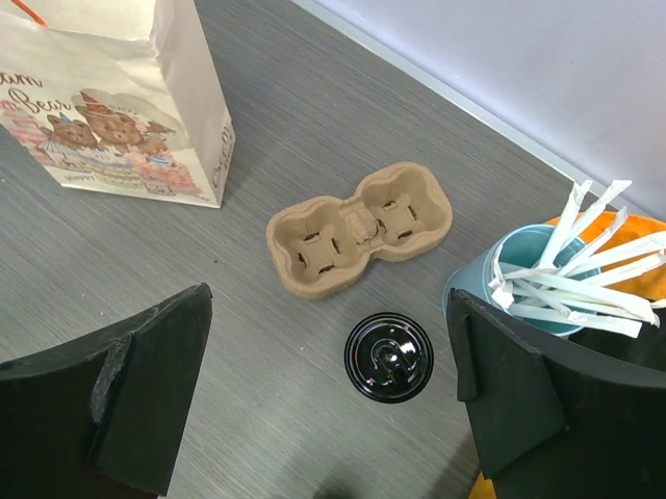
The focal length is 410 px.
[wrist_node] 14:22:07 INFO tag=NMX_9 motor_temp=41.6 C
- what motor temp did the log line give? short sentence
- The log line gives a motor temp of 41.6 C.
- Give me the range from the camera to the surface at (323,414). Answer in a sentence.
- The distance from the camera to the surface at (323,414) is 47.4 cm.
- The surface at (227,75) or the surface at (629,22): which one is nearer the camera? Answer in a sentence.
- When the surface at (227,75) and the surface at (629,22) are compared by distance to the camera, the closer is the surface at (629,22).
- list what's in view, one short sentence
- There's a paper bag with bears on it, a brown two-cup carrier, a round black lid and a blue cup of white paper-wrapped sticks, plus the dark gripper fingers.
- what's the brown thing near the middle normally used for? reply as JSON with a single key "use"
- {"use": "holding drink cups"}
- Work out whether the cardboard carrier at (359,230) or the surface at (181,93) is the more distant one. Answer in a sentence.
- When the cardboard carrier at (359,230) and the surface at (181,93) are compared by camera distance, the farther is the cardboard carrier at (359,230).
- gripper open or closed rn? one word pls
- Open
